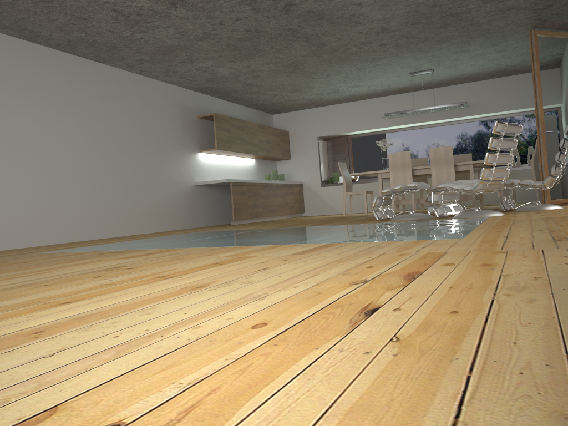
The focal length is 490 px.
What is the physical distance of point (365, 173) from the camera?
849cm

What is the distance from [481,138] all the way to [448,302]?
971cm

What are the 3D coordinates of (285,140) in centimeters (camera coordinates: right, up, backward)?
(4, 134, -1130)

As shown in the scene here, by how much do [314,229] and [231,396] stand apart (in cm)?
436

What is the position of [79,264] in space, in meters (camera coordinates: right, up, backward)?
(-1.23, -0.40, -2.96)

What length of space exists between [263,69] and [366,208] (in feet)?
10.1

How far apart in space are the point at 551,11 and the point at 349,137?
5.52 m

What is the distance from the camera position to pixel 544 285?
132 cm

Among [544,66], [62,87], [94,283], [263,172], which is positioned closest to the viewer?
[94,283]

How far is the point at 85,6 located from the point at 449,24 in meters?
4.36

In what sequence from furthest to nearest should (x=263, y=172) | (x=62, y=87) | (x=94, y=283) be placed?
(x=263, y=172) > (x=62, y=87) > (x=94, y=283)

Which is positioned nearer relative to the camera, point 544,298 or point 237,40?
point 544,298

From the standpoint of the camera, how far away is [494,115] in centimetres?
991

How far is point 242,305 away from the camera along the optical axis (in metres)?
1.34

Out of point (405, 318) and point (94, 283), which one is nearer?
point (405, 318)

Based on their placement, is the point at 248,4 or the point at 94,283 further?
the point at 248,4

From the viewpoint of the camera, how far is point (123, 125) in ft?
23.6

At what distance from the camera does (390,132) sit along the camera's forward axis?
1086cm

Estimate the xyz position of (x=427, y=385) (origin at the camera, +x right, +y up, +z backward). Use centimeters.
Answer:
(20, -26, -68)

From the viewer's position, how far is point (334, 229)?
477 cm

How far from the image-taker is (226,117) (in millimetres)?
9044

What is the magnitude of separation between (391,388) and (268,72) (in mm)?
7658

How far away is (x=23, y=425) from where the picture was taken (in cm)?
64
